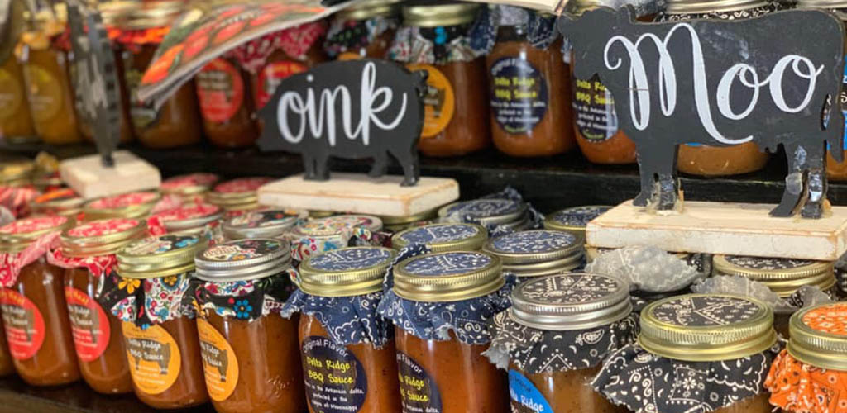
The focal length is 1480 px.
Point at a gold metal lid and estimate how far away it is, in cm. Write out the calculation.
Pixel: (705, 328)
Edges: (641, 328), (772, 325)
Size in the image = √((772 - 641)² + (328 - 325)²) = 131 px
Physical size ≈ 7.5 cm
Distance from the camera = focal length × physical size / size in the image = 1480 × 7.5 / 131 = 84.7 cm
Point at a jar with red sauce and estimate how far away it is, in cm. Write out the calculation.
Pixel: (85, 295)
Edges: (93, 221), (102, 392)
Size in the image = √((102 - 93)² + (392 - 221)²) = 171 px
Physical size ≈ 13.2 cm
Distance from the camera = focal length × physical size / size in the image = 1480 × 13.2 / 171 = 114.2 cm
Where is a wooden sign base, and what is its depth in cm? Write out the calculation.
Pixel: (359, 194)
Edges: (259, 194), (457, 196)
Size in the image = √((457 - 259)² + (196 - 194)²) = 198 px
Physical size ≈ 15.7 cm
Distance from the camera = focal length × physical size / size in the image = 1480 × 15.7 / 198 = 117.4 cm
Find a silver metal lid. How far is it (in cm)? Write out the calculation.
Pixel: (570, 301)
Edges: (512, 305), (629, 299)
Size in the image = √((629 - 512)² + (305 - 299)²) = 117 px
Physical size ≈ 7.0 cm
Distance from the camera = focal length × physical size / size in the image = 1480 × 7.0 / 117 = 88.5 cm
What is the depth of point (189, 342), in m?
1.086
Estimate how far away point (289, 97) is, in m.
1.195
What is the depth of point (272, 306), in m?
1.029
